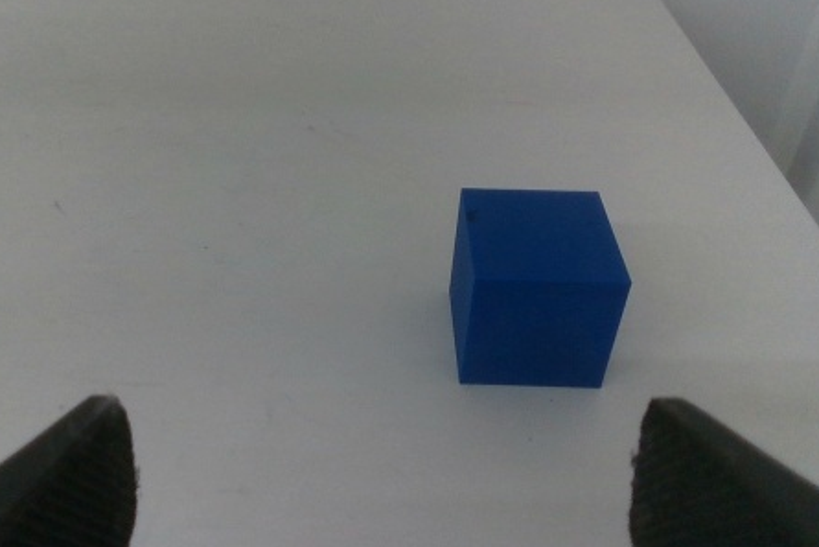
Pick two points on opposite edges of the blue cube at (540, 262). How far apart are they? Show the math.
True size: about 7.1 cm
Opposite edges: (536, 386), (543, 191)
Size in the image = sqrt((543 - 536)^2 + (386 - 191)^2) = 195 px
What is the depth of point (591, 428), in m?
0.293
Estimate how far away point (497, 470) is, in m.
0.278
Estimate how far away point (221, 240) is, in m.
0.367
